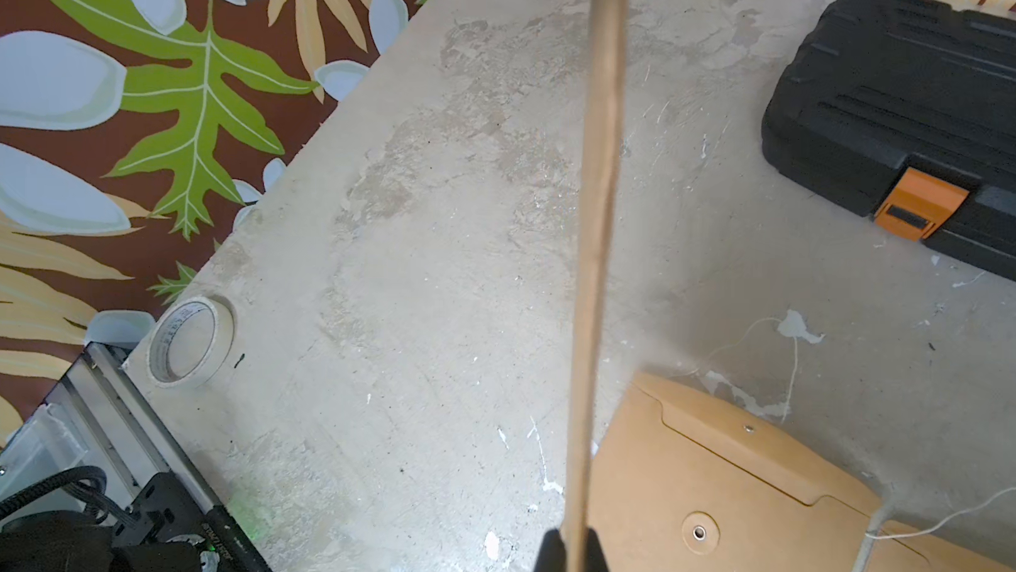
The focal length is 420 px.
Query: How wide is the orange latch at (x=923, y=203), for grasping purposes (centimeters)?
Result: About 4.0 cm.
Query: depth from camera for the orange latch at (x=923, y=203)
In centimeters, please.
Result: The depth is 28.5 cm.
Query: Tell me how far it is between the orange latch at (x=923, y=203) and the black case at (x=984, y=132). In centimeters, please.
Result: My estimate is 5.2 cm.
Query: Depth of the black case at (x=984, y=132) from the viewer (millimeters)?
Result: 274 mm, roughly.
